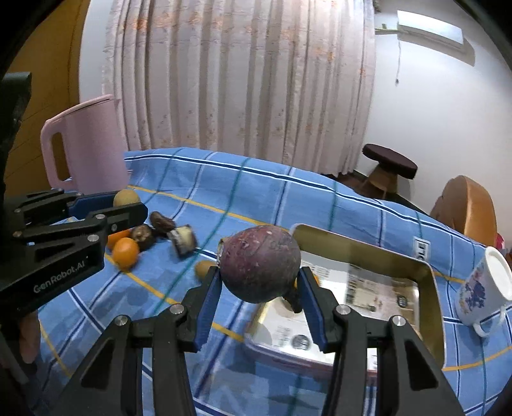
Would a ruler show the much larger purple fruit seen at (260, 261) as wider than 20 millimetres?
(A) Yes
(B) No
(A)

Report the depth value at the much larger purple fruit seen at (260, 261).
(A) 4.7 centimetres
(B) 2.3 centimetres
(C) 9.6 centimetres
(C)

